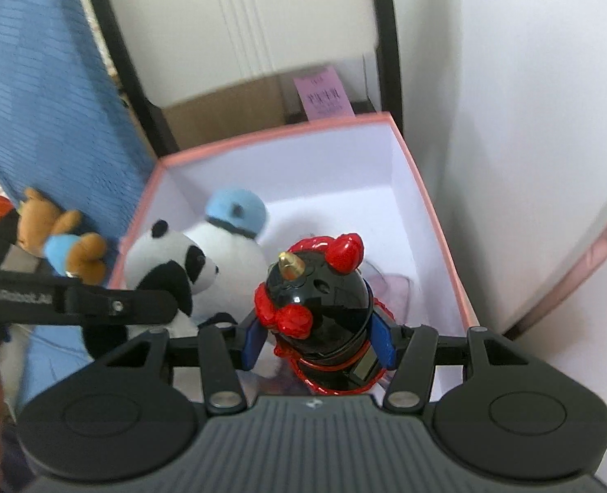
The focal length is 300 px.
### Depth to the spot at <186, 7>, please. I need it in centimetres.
23 centimetres

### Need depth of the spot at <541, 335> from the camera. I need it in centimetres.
24 centimetres

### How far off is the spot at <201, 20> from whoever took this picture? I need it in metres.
0.24 metres

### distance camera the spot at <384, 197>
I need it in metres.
0.38 metres

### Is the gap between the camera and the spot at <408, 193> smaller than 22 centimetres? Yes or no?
no

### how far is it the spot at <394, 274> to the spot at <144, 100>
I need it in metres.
0.35 metres

